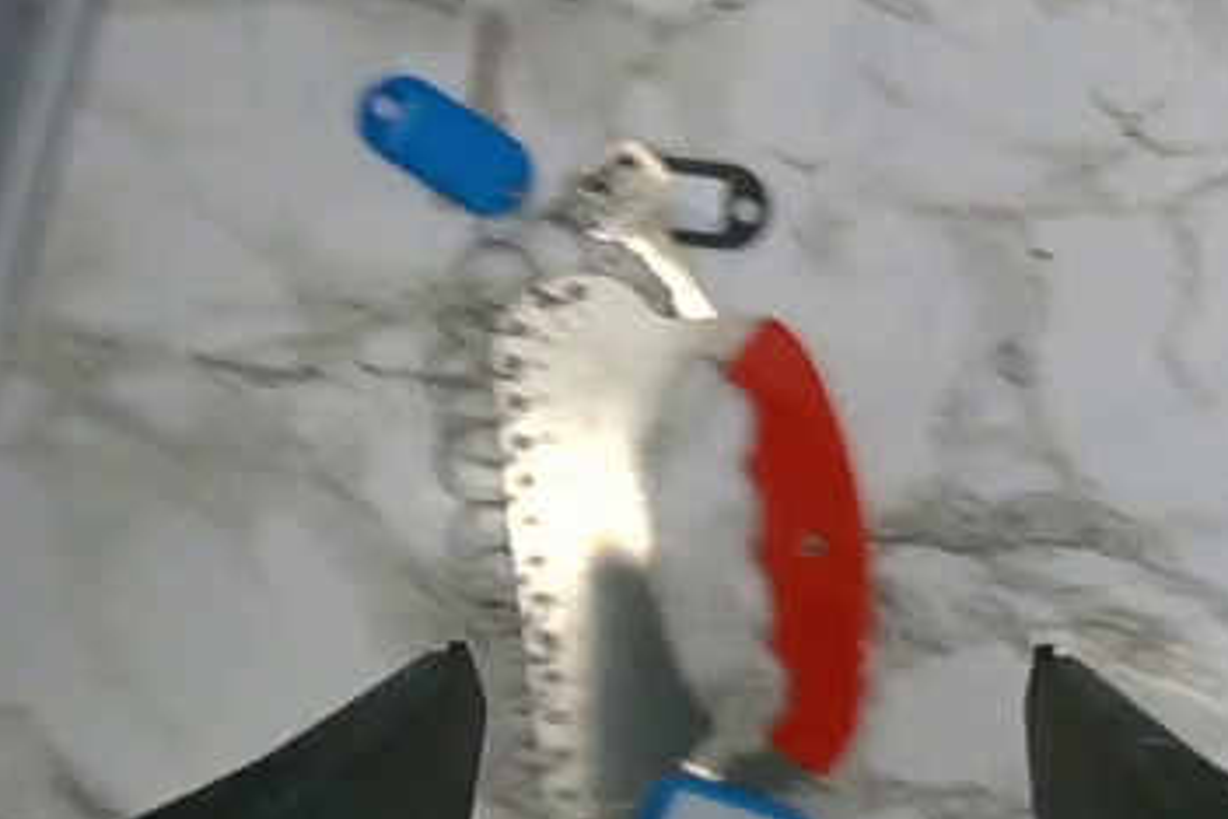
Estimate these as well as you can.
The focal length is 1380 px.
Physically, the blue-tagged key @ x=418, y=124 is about 1.9 in in length.
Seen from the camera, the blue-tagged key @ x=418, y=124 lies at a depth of 13.6 in.
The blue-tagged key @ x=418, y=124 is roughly 0.9 in across.
